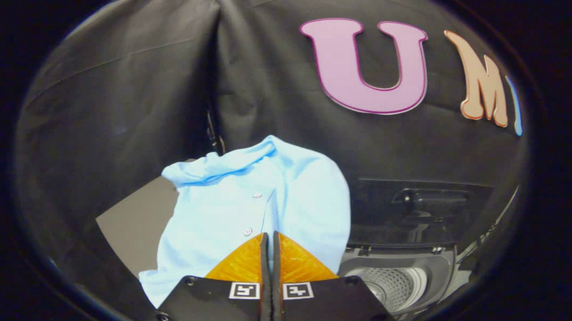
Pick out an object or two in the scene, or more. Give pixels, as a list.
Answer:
- light blue buttoned shirt (256, 207)
- washing machine (401, 282)

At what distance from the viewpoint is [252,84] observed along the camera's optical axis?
0.447m

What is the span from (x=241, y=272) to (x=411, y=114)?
46.2 centimetres

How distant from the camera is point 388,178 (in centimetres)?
45.6

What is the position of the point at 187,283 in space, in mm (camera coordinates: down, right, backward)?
(65, -45, -52)

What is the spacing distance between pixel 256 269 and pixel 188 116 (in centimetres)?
47.0

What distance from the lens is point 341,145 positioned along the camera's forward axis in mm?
476

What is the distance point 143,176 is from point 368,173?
61.2 centimetres

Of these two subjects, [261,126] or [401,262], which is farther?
[261,126]

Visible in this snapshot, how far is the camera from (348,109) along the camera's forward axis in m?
0.410

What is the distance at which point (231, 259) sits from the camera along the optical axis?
90 mm

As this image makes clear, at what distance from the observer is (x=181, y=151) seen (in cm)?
42.4

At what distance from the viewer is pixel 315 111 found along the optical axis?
1.485ft

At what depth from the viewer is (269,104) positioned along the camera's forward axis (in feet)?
1.575

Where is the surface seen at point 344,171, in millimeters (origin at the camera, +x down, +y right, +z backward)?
(37, 179, -514)

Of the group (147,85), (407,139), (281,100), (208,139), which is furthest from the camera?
(208,139)

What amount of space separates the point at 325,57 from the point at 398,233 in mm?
533

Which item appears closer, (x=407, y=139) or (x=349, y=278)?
(x=349, y=278)
